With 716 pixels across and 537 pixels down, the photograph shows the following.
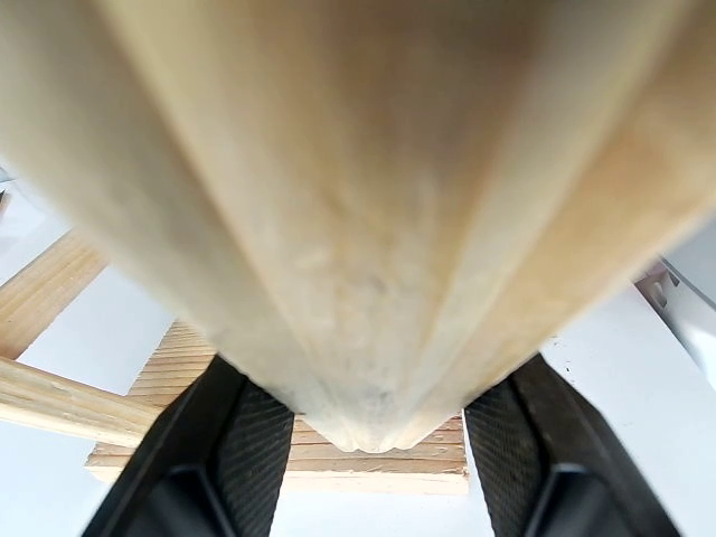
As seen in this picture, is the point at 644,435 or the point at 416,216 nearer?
the point at 416,216

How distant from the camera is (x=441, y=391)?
0.066m

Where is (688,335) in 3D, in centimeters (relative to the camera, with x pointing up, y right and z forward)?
(-3.1, 21.8, 23.0)

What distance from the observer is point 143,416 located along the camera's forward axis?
0.163m

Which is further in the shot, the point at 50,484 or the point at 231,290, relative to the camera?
the point at 50,484

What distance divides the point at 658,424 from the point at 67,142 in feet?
0.882

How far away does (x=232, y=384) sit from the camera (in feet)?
0.207

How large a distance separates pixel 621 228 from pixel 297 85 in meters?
0.039

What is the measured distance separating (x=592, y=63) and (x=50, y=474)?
346mm

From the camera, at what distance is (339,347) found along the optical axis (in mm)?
55

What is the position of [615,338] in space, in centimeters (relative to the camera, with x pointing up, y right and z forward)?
(-3.4, 17.2, 23.6)

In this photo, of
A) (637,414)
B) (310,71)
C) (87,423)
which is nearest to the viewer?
(310,71)

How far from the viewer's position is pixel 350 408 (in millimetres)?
70

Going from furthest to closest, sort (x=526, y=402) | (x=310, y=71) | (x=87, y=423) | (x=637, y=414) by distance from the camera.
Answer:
(x=637, y=414) → (x=87, y=423) → (x=526, y=402) → (x=310, y=71)

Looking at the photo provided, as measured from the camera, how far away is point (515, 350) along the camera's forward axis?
2.34 inches

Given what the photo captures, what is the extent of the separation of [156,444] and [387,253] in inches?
1.94

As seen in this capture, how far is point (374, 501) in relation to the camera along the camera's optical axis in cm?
18.6

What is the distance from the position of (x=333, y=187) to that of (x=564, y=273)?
0.104 ft

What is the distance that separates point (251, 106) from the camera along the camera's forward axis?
1.24 inches

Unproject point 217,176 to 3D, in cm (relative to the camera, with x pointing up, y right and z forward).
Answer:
(1.2, -1.6, 3.5)

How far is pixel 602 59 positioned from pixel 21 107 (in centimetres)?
5.3

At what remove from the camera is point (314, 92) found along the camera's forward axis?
31 mm
